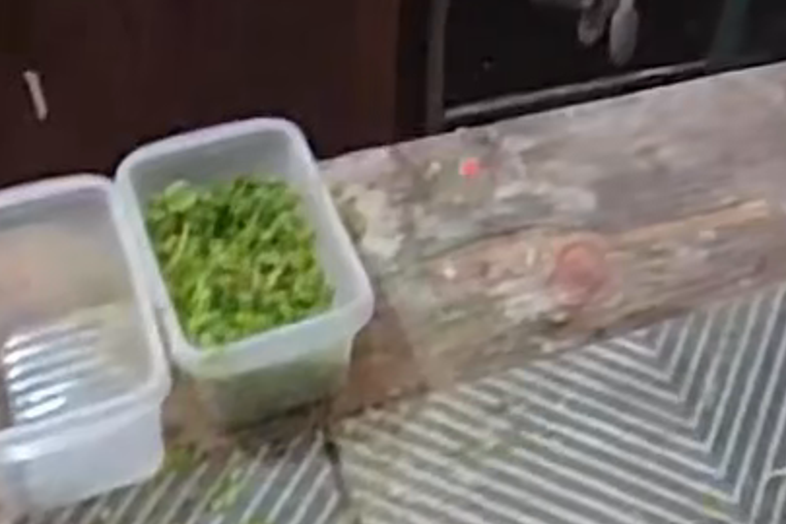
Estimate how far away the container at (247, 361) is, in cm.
71.3
